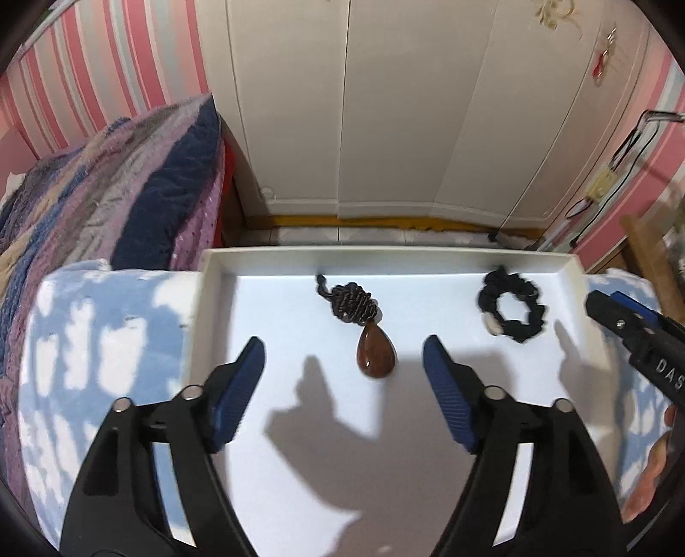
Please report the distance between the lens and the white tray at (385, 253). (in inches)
6.9 inches
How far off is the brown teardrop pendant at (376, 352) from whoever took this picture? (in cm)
16.0 centimetres
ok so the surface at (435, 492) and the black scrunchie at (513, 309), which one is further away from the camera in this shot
the black scrunchie at (513, 309)
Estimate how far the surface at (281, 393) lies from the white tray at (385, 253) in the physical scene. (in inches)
4.5 inches
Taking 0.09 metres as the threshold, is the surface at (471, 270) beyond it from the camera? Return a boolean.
true
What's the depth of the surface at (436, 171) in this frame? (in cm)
89.2 centimetres
